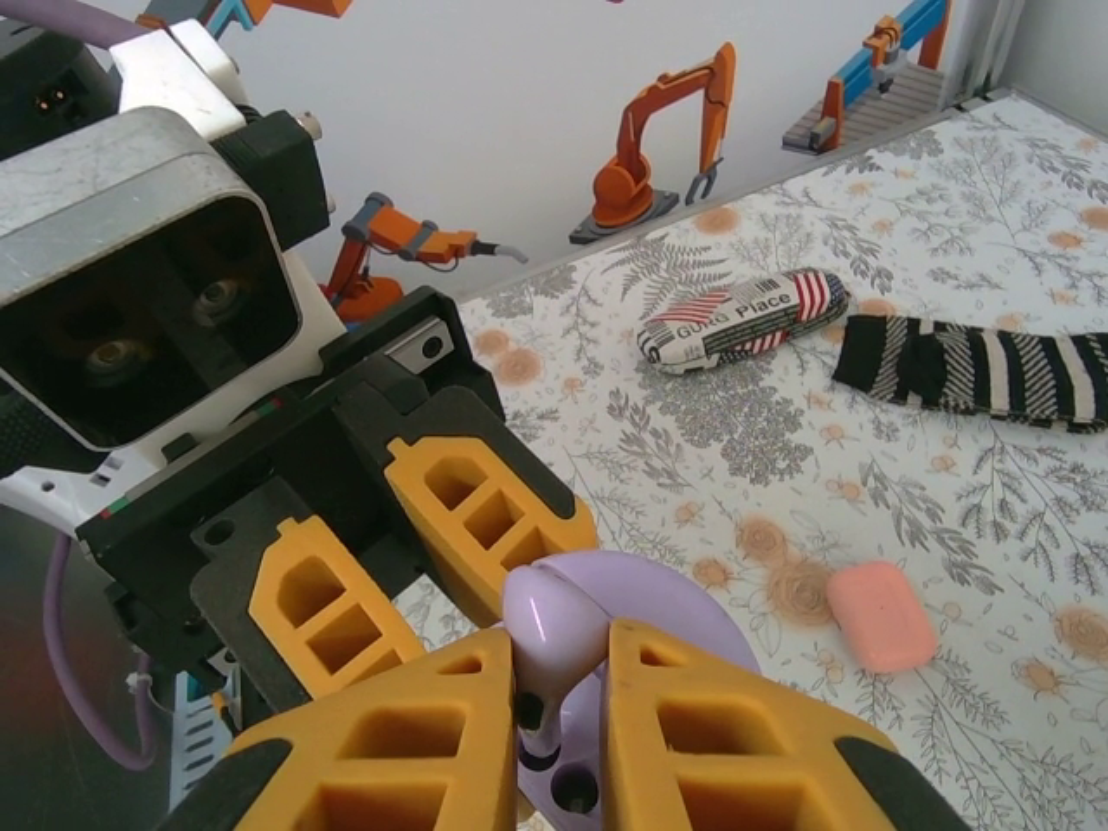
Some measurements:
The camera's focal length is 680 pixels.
If the striped sock at (979, 373) tows the printed roll at (745, 317) behind it, which way is the pair heading in the image, right or left?
right
If the striped sock at (979, 373) and the printed roll at (745, 317) got mixed up and traded places, where would the printed roll at (745, 317) sit relative to the striped sock at (979, 373) afterward, right or left?
right
